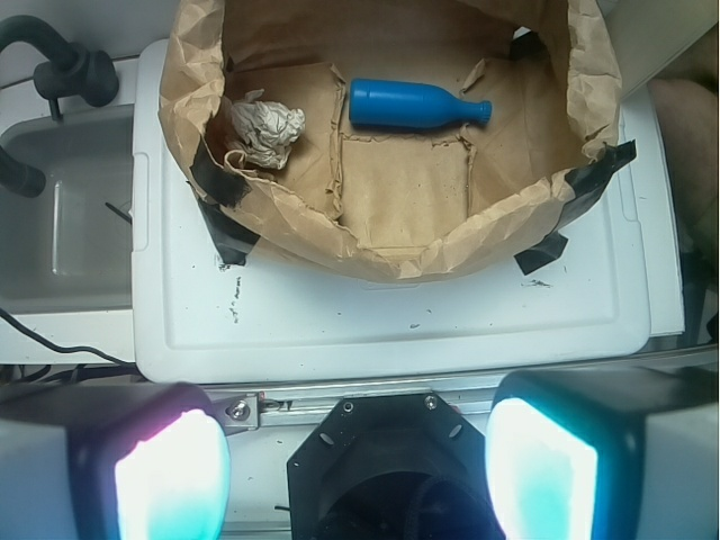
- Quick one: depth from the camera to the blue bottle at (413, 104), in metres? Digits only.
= 0.29
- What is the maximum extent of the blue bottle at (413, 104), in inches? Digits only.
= 5
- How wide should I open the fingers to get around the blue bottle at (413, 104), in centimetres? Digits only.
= 4
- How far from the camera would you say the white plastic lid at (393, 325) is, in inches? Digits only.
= 12
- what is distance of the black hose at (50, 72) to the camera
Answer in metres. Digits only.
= 0.29
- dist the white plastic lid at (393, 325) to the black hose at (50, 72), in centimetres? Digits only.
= 36
